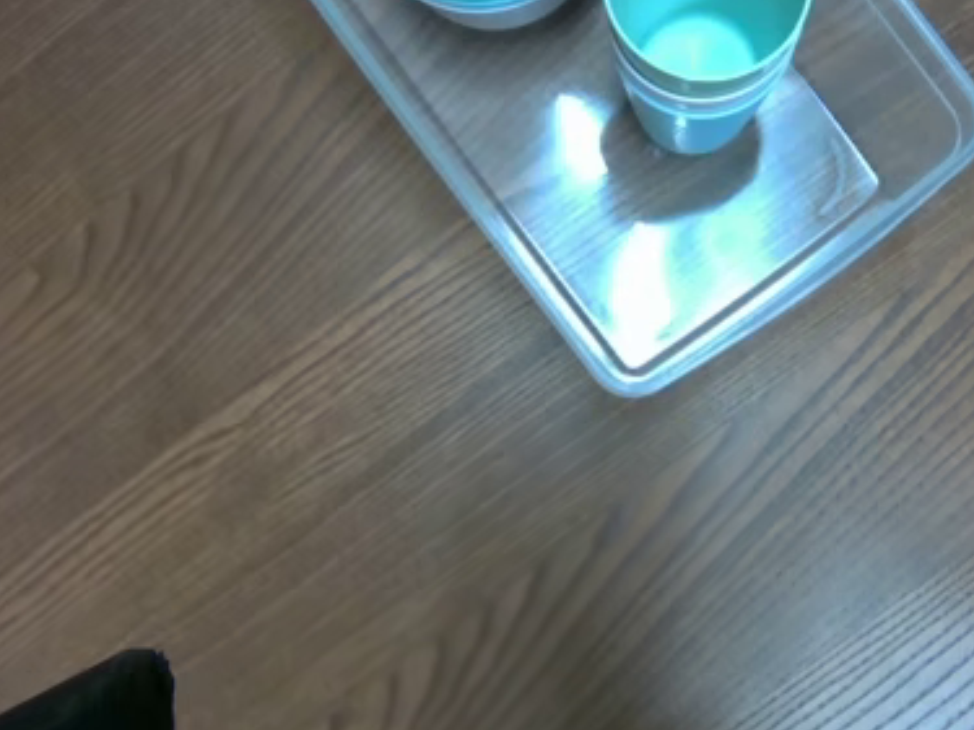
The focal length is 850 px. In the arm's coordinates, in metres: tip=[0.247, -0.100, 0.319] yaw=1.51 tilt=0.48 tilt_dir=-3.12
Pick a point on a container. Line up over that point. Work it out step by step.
Container: at (666, 248)
Spot straight below the gripper: (616, 477)
Gap right in the picture ≈ 0.024 m
Gap up in the picture ≈ 0.115 m
Picture right, in the arm's axes = (cos(yaw), sin(yaw)) = (cos(1.51), sin(1.51)) = (0.061, 0.998)
Picture up, in the arm's axes = (-sin(yaw), cos(yaw)) = (-0.998, 0.061)
Move = gap right × picture right + gap up × picture up = 0.024 × (0.061, 0.998) + 0.115 × (-0.998, 0.061) = (-0.113, 0.031) m
Goal = tip + move = (0.247, -0.100) + (-0.113, 0.031) = (0.134, -0.069) m
Length of the move = √((-0.113)² + 0.031²) = 0.117 m
Lined up before the move (within 0.02 m)? 0.117 ≥ 0.02, so no
